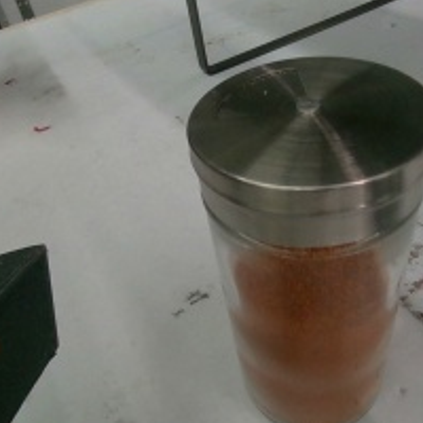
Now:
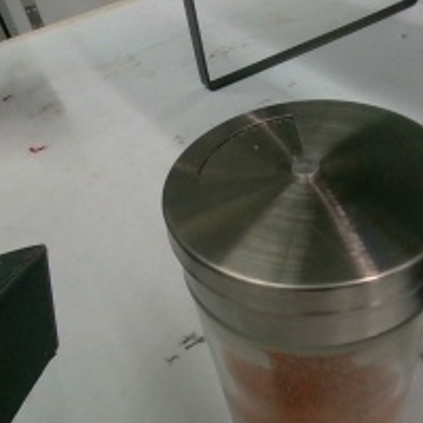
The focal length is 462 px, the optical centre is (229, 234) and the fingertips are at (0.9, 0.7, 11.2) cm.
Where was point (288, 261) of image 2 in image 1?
[294, 170]
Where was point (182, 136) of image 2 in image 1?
[182, 116]
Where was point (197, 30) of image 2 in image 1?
[197, 16]
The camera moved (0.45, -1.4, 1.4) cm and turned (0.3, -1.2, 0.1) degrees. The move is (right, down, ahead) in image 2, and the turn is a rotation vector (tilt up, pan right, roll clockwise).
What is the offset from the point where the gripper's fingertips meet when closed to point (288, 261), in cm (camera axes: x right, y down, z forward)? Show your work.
In image 1: (294, 170)
Lens distortion: small
With the camera's turn undone = (294, 170) rotated by (-0.3, 1.2, -0.1) degrees = (304, 172)
Disparity in y = 172 - 261 = -89 px
Pixels from centre = 172 - 234 = -62 px
Depth = (focal length * move down - pixels from centre * move ahead) / disparity = (462 * (-1.4) - (-62) * 1.4) / (-89) = (-646.8 - (-86.8)) / (-89) = -560 / (-89) = 6.3 cm
Right of the camera = (x - centre x) * depth / focal length = (288 - 229) * 6.3 / 462 = 0.8 cm
Down from the camera = (y - centre y) * depth / focal length = (261 - 234) * 6.3 / 462 = 0.4 cm
From the fingertips = (right, down, depth) - fingertips = (0.8, 0.4, 6.3) - (0.9, 0.7, 11.2) = (-0.1, -0.3, -4.9) cm
Would the fingertips close on that exact spot? maybe
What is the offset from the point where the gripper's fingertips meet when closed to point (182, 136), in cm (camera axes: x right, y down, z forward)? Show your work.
In image 1: (182, 116)
Lens distortion: small
With the camera's turn undone = (182, 116) rotated by (-0.3, 1.2, -0.1) degrees = (192, 119)
Disparity in y = 119 - 136 = -17 px
Pixels from centre = 119 - 234 = -115 px
Depth = (focal length * move down - pixels from centre * move ahead) / disparity = (462 * (-1.4) - (-115) * 1.4) / (-17) = (-646.8 - (-161)) / (-17) = -485.8 / (-17) = 28.6 cm
Right of the camera = (x - centre x) * depth / focal length = (182 - 229) * 28.6 / 462 = -2.9 cm
Down from the camera = (y - centre y) * depth / focal length = (136 - 234) * 28.6 / 462 = -6.1 cm
From the fingertips = (right, down, depth) - fingertips = (-2.9, -6.1, 28.6) - (0.9, 0.7, 11.2) = (-3.8, -6.8, 17.4) cm
Would the fingertips close on that exact spot? no
